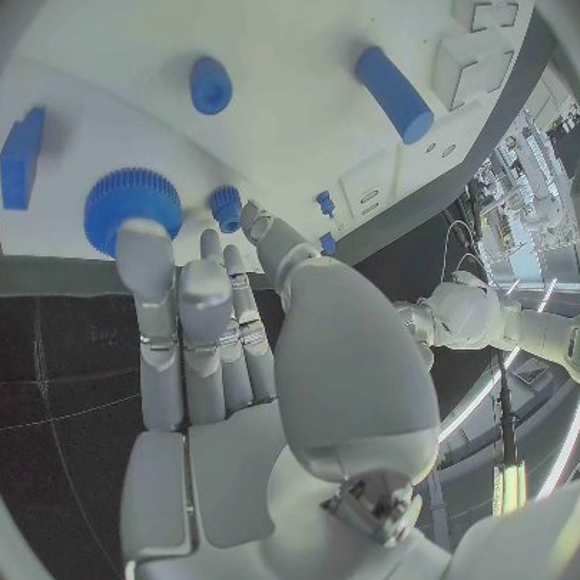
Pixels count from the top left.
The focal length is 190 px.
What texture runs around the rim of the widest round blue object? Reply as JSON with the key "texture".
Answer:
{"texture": "ridged teeth"}
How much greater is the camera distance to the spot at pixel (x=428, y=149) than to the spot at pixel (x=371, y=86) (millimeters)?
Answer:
98 millimeters.
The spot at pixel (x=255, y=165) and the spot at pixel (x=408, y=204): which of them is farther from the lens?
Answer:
The spot at pixel (x=408, y=204).
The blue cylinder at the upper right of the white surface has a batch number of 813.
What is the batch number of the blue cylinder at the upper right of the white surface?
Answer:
813
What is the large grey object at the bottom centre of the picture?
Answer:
A robot hand
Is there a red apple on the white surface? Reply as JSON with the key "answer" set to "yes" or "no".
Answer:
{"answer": "no"}
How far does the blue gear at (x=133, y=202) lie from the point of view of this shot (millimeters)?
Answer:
76 millimeters.
